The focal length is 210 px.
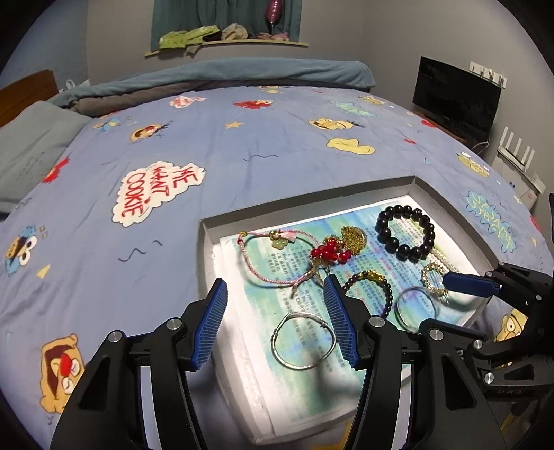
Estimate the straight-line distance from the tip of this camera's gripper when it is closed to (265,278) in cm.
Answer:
4.4

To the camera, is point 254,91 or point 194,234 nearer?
point 194,234

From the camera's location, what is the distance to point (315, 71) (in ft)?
2.89

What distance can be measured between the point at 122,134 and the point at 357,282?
2.205 feet

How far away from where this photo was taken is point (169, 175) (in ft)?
0.99

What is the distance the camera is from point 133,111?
0.60 m

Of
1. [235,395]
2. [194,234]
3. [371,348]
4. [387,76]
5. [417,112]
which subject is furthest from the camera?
[387,76]

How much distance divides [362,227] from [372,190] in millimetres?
54

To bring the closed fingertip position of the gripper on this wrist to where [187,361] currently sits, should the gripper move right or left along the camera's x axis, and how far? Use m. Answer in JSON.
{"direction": "left", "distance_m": 0.031}

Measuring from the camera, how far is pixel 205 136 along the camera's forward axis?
0.41 m

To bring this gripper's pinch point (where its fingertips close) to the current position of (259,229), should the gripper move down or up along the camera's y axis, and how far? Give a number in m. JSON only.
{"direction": "up", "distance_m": 0.034}

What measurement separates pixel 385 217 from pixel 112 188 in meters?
0.41

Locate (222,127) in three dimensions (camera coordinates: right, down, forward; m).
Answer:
(-0.125, -0.234, 0.446)

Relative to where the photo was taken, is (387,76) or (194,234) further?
(387,76)

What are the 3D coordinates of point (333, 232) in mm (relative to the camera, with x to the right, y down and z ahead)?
(61, 4, 223)

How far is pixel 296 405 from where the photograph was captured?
10.7 cm

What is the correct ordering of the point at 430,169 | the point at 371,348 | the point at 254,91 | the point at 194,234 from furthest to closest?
the point at 254,91 > the point at 430,169 > the point at 194,234 > the point at 371,348

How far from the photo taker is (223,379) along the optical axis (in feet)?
0.33

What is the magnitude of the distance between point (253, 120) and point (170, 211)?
1.155 ft

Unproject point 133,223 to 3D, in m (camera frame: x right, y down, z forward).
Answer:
(-0.180, -0.006, 0.226)

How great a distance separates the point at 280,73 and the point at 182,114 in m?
0.61

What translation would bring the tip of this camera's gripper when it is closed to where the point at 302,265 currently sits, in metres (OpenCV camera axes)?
(0.024, -0.001, 0.064)

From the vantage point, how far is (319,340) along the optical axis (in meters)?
0.14

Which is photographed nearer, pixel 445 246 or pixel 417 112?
pixel 445 246

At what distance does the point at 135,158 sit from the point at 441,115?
176.0 cm

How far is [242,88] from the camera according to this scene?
80.5 centimetres

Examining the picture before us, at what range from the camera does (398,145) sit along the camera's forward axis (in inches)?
16.54
